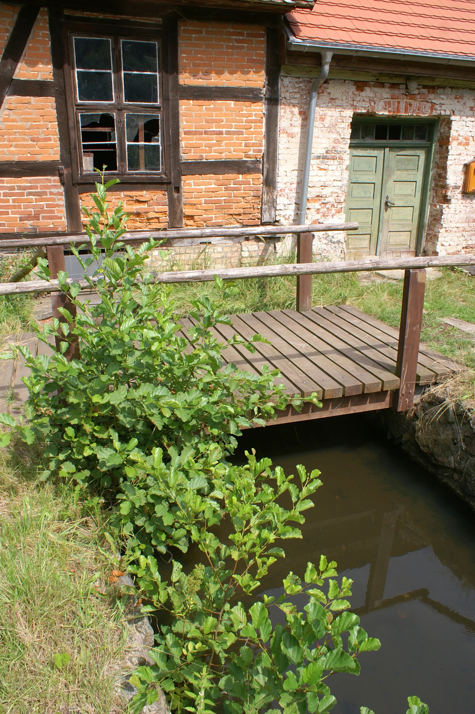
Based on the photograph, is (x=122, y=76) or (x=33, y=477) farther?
(x=122, y=76)

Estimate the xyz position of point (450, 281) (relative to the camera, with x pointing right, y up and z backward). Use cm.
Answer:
(286, 101, -700)

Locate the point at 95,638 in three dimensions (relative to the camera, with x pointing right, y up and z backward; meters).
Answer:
(-0.53, -1.06, -1.96)

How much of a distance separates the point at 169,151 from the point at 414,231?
414 cm

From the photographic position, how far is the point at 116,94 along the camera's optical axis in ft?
20.5

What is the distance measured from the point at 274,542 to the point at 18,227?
15.9 feet

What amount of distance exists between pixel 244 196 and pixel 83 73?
2403 mm

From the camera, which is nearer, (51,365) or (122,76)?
(51,365)

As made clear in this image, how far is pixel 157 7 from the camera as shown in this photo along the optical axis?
6.01 metres

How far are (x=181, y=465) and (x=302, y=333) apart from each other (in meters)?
2.35

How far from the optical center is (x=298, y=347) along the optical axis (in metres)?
4.25

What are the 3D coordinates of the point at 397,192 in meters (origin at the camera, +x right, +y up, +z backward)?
(2.46, 2.53, -8.01)

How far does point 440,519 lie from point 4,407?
2956 mm

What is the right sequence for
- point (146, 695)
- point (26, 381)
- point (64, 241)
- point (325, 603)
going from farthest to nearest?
point (64, 241) → point (26, 381) → point (325, 603) → point (146, 695)

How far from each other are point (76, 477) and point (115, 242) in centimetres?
137

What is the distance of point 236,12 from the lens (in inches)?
247

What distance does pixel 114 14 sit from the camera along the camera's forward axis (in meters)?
5.91

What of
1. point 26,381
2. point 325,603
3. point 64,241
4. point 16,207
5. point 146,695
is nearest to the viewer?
point 146,695

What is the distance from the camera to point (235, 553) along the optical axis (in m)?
1.97

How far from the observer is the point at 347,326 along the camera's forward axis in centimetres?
479

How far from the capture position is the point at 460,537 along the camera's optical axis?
133 inches

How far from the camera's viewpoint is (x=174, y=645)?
1.90 metres

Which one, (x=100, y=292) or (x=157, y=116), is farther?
(x=157, y=116)
